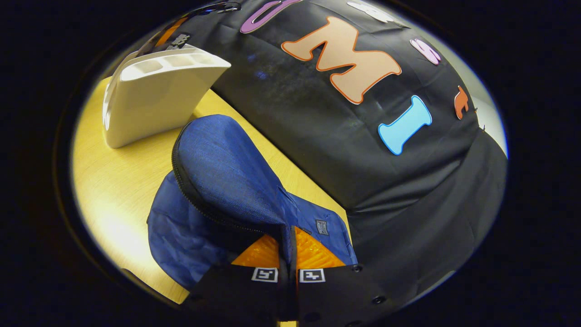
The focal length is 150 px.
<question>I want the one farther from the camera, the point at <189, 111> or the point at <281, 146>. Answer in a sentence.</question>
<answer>The point at <281, 146> sits farther back.</answer>
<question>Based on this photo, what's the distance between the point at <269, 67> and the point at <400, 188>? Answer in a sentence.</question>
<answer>I'd say 33 inches.</answer>
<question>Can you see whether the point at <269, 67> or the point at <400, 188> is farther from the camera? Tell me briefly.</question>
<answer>Looks like the point at <400, 188>.</answer>
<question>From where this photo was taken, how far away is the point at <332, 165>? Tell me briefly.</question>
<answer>Estimated at 23 inches.</answer>
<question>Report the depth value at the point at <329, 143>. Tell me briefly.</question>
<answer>About 21 inches from the camera.</answer>
